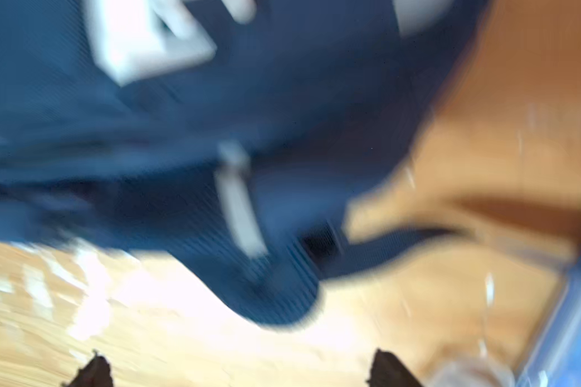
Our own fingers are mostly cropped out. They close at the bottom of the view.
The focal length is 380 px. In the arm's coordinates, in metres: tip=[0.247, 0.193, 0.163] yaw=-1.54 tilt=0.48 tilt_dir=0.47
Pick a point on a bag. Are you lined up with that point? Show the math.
Bag: at (128, 43)
Spot straight below the gripper: (281, 256)
Gap right in the image ≈ -0.081 m
Gap up in the image ≈ 0.103 m
Image right, in the arm's axes = (cos(yaw), sin(yaw)) = (cos(-1.54), sin(-1.54)) = (0.031, -1.000)
Image up, in the arm's axes = (-sin(yaw), cos(yaw)) = (1.000, 0.031)
Move = gap right * image right + gap up * image up = -0.081 * (0.031, -1.000) + 0.103 * (1.000, 0.031) = (0.100, 0.084) m
New position = tip + move = (0.247, 0.193) + (0.100, 0.084) = (0.347, 0.277) m
Distance to move = sqrt(0.100^2 + 0.084^2) = 0.131 m
Lined up (within 0.02 m)? 0.131 >= 0.02, so no
